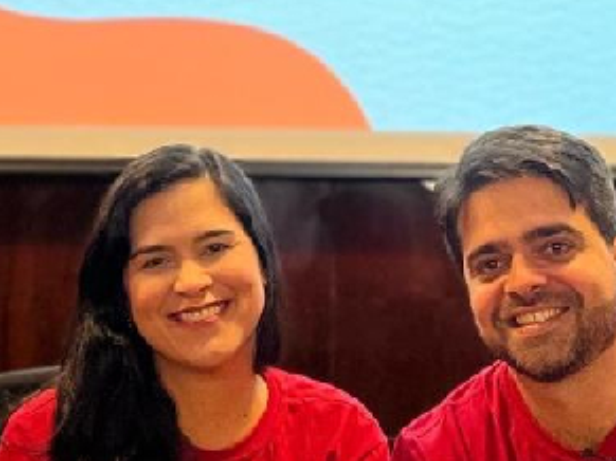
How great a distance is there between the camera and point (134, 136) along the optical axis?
2.48 metres

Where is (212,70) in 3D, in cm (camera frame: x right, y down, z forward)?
(-19, -32, 251)

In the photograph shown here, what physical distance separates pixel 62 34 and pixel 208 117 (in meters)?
0.34

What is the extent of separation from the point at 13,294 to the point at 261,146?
59 cm

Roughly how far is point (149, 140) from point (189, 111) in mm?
100

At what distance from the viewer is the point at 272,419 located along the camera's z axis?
5.81 ft

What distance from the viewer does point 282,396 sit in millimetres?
1813

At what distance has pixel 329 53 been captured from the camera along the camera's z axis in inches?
99.8

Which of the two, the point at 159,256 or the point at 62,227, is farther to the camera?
the point at 62,227

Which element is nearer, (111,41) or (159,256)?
(159,256)

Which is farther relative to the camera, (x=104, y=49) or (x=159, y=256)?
(x=104, y=49)

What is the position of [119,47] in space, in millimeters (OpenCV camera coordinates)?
(-377, -366, 2493)

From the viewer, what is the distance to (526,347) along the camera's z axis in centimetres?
165

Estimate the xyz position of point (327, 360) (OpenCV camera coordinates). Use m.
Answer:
(0.04, 0.27, 2.58)

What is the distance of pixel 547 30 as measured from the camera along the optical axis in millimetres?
2577

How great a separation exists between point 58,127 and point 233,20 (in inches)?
16.2

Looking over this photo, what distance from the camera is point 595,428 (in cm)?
169

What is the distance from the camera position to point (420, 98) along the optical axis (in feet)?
8.36

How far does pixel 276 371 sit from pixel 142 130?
791mm

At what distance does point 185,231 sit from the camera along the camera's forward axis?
68.1 inches

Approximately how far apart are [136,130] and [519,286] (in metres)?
1.08
